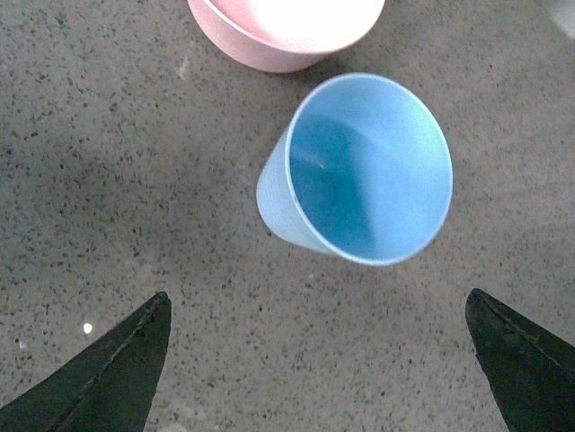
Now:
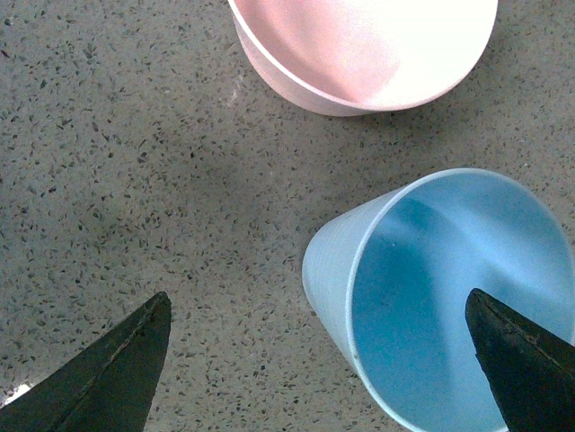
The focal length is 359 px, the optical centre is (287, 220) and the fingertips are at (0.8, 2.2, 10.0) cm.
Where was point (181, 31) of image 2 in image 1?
[140, 3]
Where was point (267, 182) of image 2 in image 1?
[222, 127]
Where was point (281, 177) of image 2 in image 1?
[233, 123]
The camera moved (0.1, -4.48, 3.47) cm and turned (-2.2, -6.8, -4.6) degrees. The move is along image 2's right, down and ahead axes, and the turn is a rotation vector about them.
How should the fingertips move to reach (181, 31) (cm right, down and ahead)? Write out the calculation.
Same point in image 1: (140, 3)
Lens distortion: small
Corrected for the turn = (140, 3) rotated by (2.2, 6.8, 4.6) degrees = (203, -17)
Parallax in y = -17 - 31 = -48 px
Pixels from centre = -17 - 220 = -237 px
Depth = (focal length * move down - pixels from centre * move ahead) / parallax = (359 * (-4.48) - (-237) * 3.47) / (-48) = (-1608.32 - (-822.39)) / (-48) = -785.93 / (-48) = 16.4 cm
Right of the camera = (x - centre x) * depth / focal length = (181 - 287) * 16.4 / 359 = -4.8 cm
Down from the camera = (y - centre y) * depth / focal length = (31 - 220) * 16.4 / 359 = -8.6 cm
From the fingertips = (right, down, depth) - fingertips = (-4.8, -8.6, 16.4) - (0.8, 2.2, 10.0) = (-5.6, -10.8, 6.4) cm
Is that point where the fingertips would close? no
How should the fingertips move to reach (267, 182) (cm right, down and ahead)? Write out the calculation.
Same point in image 1: (222, 127)
Lens distortion: small
Corrected for the turn = (222, 127) rotated by (2.2, 6.8, 4.6) degrees = (273, 110)
Parallax in y = 110 - 182 = -72 px
Pixels from centre = 110 - 220 = -110 px
Depth = (focal length * move down - pixels from centre * move ahead) / parallax = (359 * (-4.48) - (-110) * 3.47) / (-72) = (-1608.32 - (-381.7)) / (-72) = -1226.62 / (-72) = 17.0 cm
Right of the camera = (x - centre x) * depth / focal length = (267 - 287) * 17.0 / 359 = -0.9 cm
Down from the camera = (y - centre y) * depth / focal length = (182 - 220) * 17.0 / 359 = -1.8 cm
From the fingertips = (right, down, depth) - fingertips = (-0.9, -1.8, 17.0) - (0.8, 2.2, 10.0) = (-1.7, -4.0, 7.0) cm
Is that point where the fingertips would close? no
